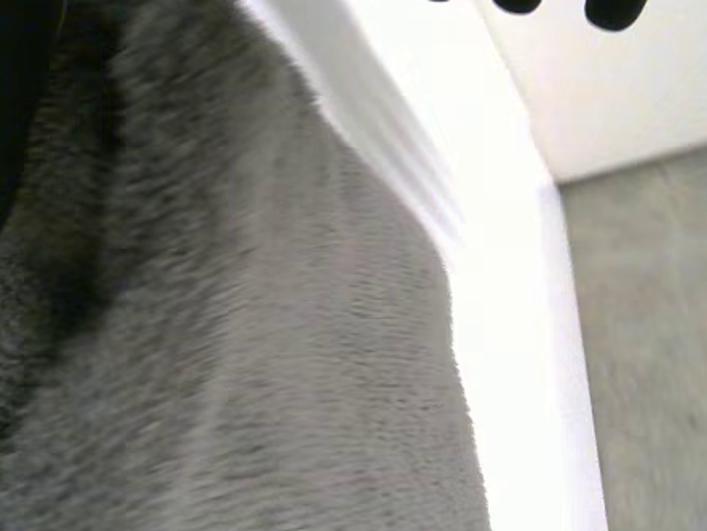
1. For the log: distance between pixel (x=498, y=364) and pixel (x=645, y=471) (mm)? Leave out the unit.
334
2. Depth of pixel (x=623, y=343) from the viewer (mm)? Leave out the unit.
772
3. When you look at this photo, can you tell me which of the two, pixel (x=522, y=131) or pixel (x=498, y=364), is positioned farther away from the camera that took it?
pixel (x=522, y=131)
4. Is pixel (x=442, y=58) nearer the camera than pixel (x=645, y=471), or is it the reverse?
pixel (x=442, y=58)
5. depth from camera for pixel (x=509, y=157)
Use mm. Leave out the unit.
670
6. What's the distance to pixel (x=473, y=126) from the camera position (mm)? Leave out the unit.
558
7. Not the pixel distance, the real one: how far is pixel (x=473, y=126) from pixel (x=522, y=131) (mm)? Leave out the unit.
243
